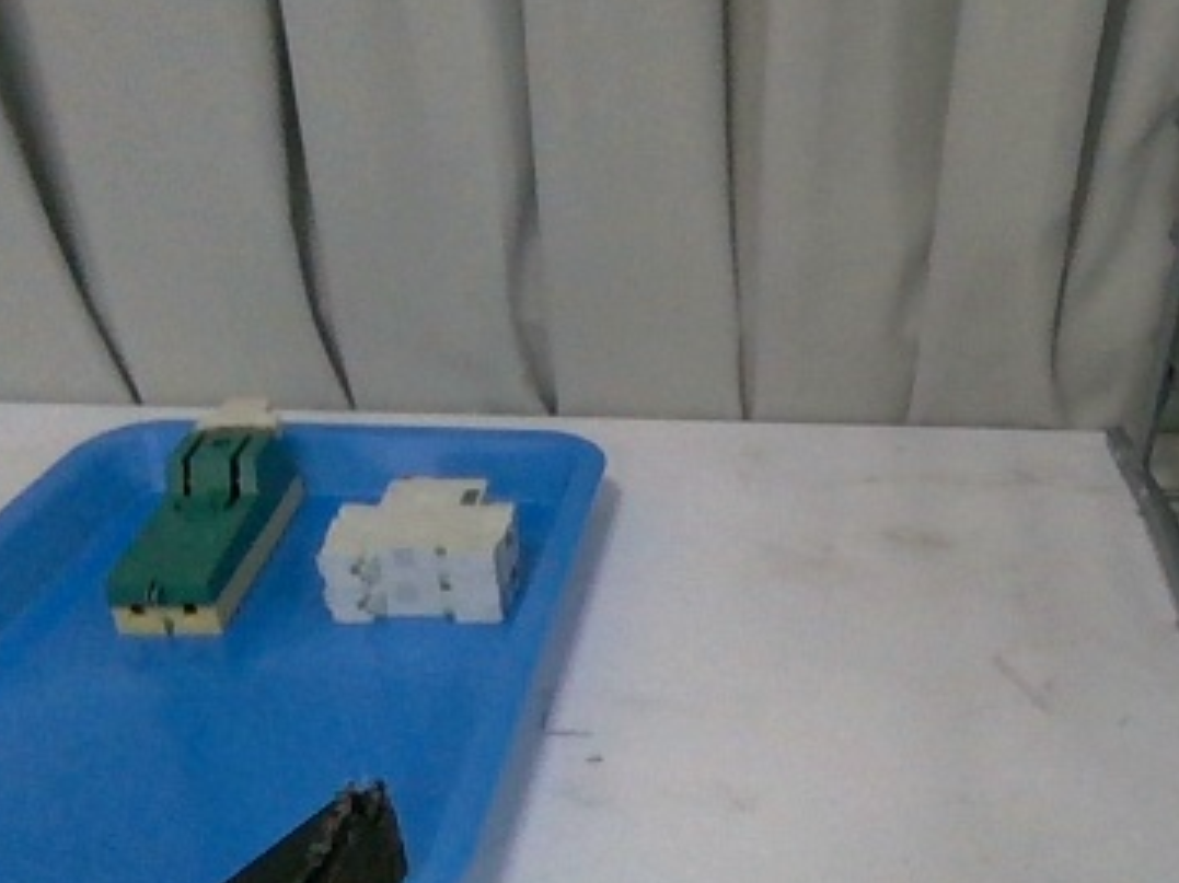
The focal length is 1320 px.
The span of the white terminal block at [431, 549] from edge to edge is 8.0 cm.
